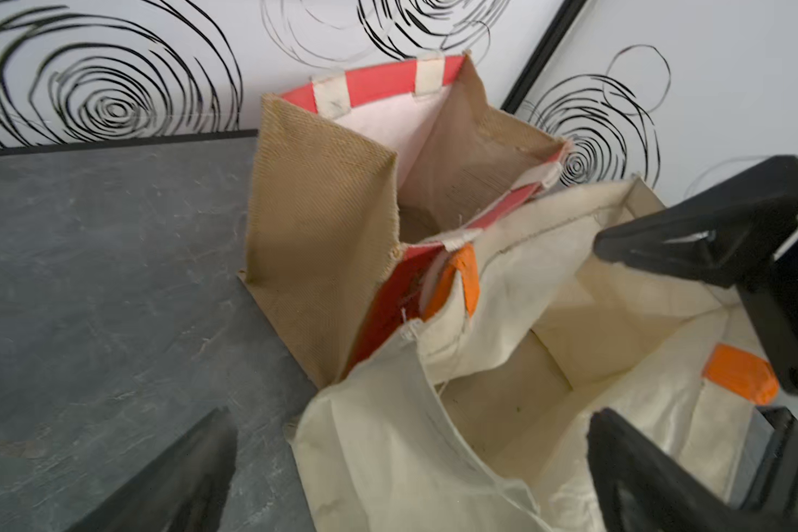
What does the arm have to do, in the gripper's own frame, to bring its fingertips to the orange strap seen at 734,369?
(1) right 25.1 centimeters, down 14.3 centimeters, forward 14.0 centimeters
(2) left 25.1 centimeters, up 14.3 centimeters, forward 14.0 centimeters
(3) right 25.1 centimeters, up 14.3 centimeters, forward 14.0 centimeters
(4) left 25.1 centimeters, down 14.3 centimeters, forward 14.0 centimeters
1
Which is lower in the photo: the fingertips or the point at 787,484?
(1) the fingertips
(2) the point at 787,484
2
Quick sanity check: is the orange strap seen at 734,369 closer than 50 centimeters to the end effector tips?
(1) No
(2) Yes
2
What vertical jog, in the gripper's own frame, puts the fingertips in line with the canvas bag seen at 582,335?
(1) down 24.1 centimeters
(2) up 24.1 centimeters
1
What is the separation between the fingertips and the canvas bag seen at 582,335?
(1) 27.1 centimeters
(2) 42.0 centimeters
2
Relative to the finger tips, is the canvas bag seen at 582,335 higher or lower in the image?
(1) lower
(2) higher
2
